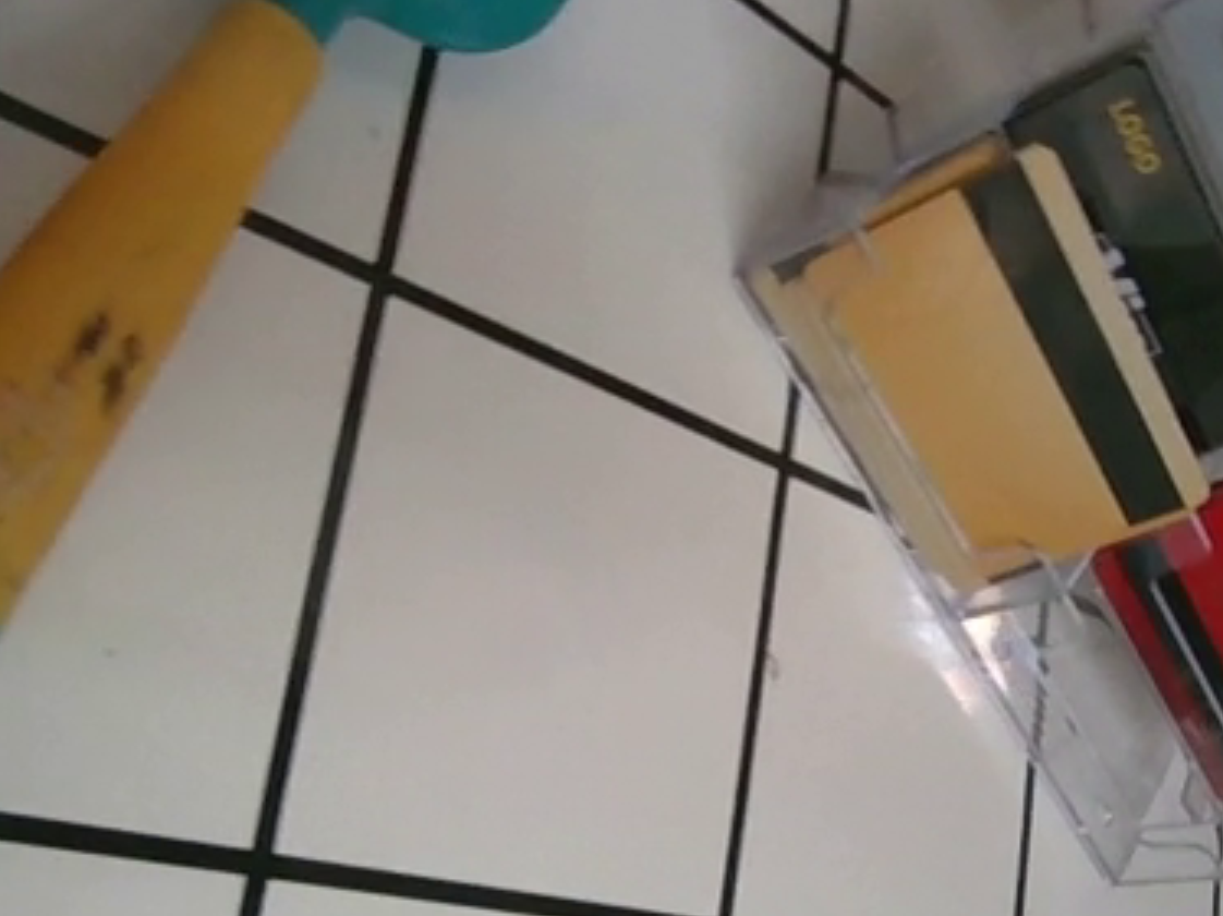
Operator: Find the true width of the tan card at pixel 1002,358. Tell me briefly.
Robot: Just about 6.5 cm.
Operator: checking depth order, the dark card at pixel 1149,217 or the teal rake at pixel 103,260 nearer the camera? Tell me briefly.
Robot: Looks like the teal rake.
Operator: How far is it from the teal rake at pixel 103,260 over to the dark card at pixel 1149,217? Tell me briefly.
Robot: Estimated: 19.6 cm.
